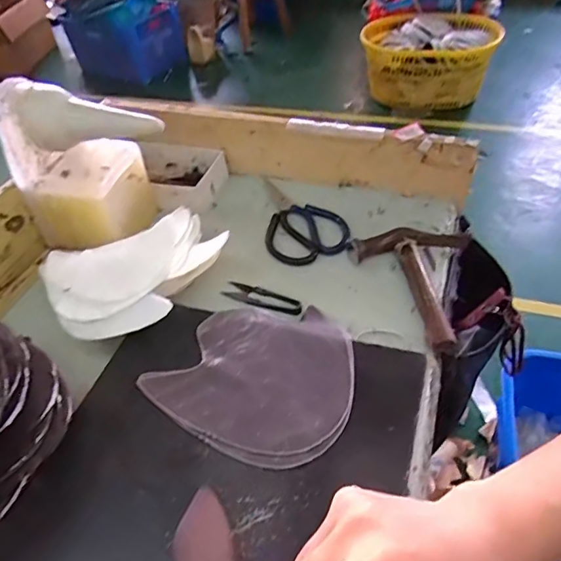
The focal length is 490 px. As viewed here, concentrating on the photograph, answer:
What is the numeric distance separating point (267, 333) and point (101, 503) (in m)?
0.207

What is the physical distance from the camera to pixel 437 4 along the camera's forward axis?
7.499 feet

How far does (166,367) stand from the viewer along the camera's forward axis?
47.4cm

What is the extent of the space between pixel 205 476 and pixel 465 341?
1.128ft

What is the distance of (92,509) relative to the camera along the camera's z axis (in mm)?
392

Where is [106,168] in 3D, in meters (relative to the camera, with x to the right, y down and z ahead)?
(-0.207, -0.133, 0.579)

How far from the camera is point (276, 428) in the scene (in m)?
0.417

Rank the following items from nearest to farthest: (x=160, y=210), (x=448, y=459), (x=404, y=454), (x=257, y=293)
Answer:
(x=404, y=454) < (x=257, y=293) < (x=160, y=210) < (x=448, y=459)

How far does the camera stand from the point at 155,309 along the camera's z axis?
1.616ft

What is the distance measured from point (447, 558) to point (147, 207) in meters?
0.588

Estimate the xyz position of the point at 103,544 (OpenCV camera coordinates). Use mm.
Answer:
(-135, 201, 371)

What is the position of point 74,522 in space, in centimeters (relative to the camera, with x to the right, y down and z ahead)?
(-16.4, 19.2, 38.7)

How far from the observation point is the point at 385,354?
0.460 meters

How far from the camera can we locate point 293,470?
1.291ft

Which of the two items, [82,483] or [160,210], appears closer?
[82,483]

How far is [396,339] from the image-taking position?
50.9cm

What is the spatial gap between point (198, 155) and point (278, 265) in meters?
0.248

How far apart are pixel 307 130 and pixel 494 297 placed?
0.323 metres

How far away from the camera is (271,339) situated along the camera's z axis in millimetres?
486

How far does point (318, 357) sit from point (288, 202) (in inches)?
10.92

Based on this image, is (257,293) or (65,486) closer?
(65,486)

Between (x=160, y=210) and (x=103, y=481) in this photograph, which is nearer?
(x=103, y=481)

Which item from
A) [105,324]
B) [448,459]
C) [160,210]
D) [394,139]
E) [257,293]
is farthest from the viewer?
[448,459]
